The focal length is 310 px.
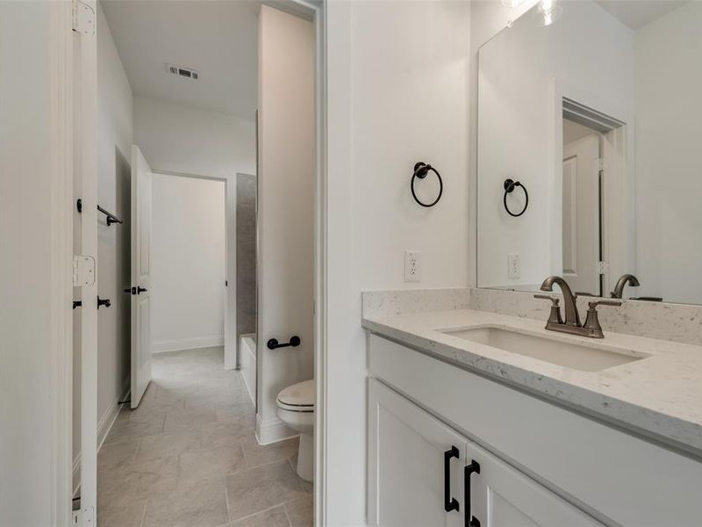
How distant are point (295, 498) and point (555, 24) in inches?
90.8

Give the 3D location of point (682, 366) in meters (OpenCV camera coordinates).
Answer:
(0.70, 0.22, 0.64)

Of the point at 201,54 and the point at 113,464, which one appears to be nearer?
the point at 113,464

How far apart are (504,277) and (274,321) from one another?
138 centimetres

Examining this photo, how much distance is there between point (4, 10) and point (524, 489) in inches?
68.2

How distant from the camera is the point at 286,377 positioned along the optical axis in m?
2.07

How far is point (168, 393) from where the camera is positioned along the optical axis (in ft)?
9.04

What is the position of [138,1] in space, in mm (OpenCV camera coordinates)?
(-1367, -1688, 2060)

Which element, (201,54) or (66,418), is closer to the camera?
(66,418)

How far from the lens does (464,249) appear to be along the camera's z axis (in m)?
1.41

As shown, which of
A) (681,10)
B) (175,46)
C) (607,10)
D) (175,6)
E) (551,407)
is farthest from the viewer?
(175,46)

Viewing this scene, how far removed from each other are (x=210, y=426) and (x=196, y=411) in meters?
0.30

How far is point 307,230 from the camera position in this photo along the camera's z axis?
216 cm

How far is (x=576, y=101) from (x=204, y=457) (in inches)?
98.0

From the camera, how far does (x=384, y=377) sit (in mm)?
1069

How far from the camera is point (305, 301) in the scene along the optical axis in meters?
2.14

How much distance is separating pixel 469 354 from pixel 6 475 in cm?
127

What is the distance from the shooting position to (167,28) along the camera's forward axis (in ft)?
7.54

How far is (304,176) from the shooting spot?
2.13 metres

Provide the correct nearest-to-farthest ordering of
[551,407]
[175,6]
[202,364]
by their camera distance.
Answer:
1. [551,407]
2. [175,6]
3. [202,364]

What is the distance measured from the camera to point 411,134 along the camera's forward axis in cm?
126

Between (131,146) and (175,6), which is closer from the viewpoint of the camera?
(175,6)

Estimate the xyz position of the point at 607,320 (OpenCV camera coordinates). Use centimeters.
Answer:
(82, 18, 97)
